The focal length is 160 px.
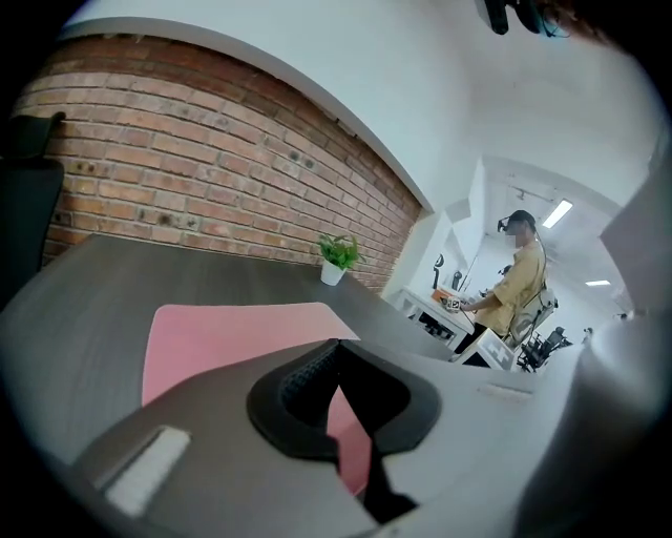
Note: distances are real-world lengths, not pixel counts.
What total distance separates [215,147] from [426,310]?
143.8cm

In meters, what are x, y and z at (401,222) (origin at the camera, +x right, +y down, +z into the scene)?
(0.493, -0.326, 1.168)

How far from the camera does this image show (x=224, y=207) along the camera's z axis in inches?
18.74

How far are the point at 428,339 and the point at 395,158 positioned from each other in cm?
84.1

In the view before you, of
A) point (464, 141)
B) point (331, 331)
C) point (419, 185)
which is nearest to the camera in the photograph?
point (331, 331)

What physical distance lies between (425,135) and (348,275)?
3.212 ft

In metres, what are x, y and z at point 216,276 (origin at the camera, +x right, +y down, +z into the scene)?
(-0.353, 0.038, 0.392)

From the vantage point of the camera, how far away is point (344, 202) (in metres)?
0.781

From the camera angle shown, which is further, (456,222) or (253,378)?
(456,222)

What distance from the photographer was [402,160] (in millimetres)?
703

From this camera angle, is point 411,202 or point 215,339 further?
point 411,202

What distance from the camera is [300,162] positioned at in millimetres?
568

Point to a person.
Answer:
[515, 283]

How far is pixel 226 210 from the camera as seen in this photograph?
0.484 m

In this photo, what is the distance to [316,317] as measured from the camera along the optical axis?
1.394 feet

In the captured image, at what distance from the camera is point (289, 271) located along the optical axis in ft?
2.100

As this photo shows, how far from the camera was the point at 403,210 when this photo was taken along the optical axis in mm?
1117

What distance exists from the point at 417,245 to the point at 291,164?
3.783 ft
